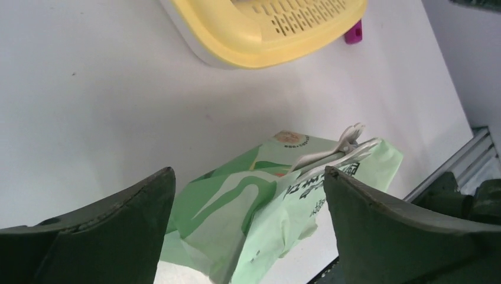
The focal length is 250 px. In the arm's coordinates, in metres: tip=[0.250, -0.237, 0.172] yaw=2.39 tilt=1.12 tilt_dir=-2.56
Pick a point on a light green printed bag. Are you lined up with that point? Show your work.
Light green printed bag: at (246, 209)
Where the gripper would land if lowered vertically: (190, 182)
Offset right in the picture ~ 0.012 m
Offset up in the picture ~ -0.023 m
Picture right, in the arm's axes = (cos(yaw), sin(yaw)) = (cos(2.39), sin(2.39)) = (-0.731, 0.683)
Picture up, in the arm's axes = (-sin(yaw), cos(yaw)) = (-0.683, -0.731)
Move = offset right * picture right + offset up * picture up = 0.012 * (-0.731, 0.683) + (-0.023) * (-0.683, -0.731) = (0.007, 0.025) m
Goal = tip + move = (0.250, -0.237) + (0.007, 0.025) = (0.257, -0.212) m
Distance to move = sqrt(0.007**2 + 0.025**2) = 0.026 m
Lined up (within 0.02 m)? 0.026 >= 0.02, so no
